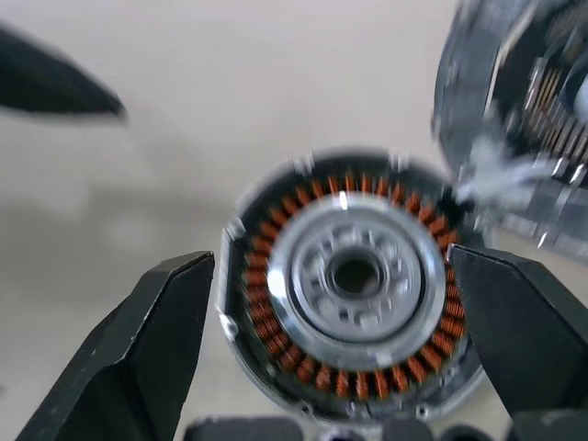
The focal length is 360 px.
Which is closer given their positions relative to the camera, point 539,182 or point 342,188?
point 539,182

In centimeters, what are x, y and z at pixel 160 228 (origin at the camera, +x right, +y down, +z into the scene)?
(-5.6, 0.4, 15.8)

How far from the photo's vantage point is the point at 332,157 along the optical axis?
13.9cm

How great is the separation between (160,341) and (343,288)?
2.83 inches

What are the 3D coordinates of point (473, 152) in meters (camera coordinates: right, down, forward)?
(0.060, -0.022, 0.116)

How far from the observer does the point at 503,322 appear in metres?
0.078

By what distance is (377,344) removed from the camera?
0.378 feet

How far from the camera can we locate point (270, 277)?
128 mm

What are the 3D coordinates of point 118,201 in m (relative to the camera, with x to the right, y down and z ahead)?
(-0.078, -0.008, 0.166)

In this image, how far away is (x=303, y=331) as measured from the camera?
0.396 ft

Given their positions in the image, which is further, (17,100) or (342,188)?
(342,188)

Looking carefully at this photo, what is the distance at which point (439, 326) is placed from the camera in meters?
0.115

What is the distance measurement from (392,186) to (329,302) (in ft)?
0.158

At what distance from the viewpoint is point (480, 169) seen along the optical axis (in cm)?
11.6

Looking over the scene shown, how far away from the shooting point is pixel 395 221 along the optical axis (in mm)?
128

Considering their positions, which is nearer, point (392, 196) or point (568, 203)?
point (568, 203)

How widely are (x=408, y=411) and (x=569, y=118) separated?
0.316 ft

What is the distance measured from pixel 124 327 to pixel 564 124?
122 millimetres

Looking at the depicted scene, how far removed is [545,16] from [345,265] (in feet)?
0.297

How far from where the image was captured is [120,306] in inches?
2.65

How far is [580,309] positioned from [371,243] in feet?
0.218
